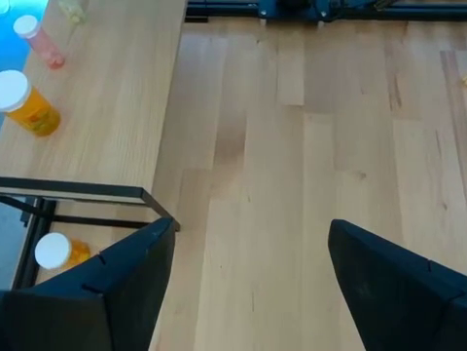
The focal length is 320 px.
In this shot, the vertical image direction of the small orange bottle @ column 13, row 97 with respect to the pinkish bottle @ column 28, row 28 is down.
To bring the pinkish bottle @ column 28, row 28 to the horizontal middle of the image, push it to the right.
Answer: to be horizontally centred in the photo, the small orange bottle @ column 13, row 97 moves right.
